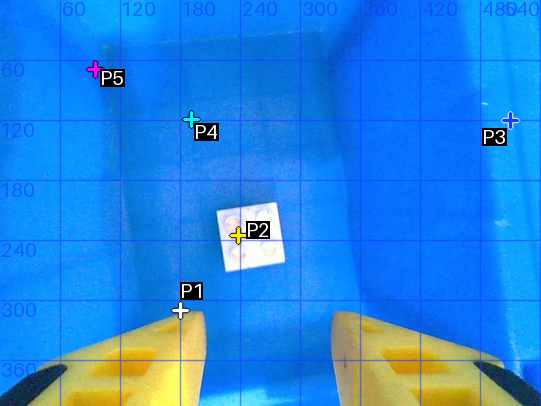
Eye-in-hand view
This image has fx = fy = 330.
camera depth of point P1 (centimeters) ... 19
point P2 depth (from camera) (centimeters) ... 17
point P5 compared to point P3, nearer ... point P3
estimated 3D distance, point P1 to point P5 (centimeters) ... 14
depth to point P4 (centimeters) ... 19
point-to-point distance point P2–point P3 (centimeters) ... 12
